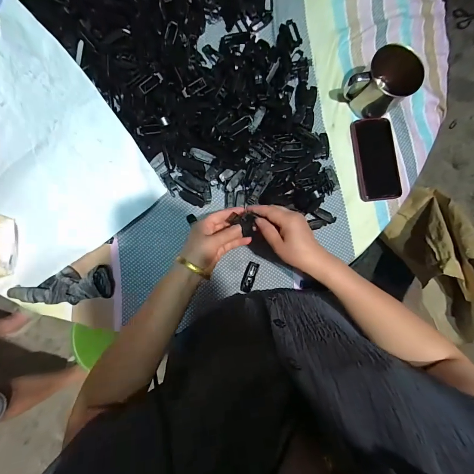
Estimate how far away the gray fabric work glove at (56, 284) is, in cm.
45.3
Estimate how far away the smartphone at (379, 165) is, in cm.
53.3
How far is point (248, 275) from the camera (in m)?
0.494
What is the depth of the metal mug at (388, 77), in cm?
50.1
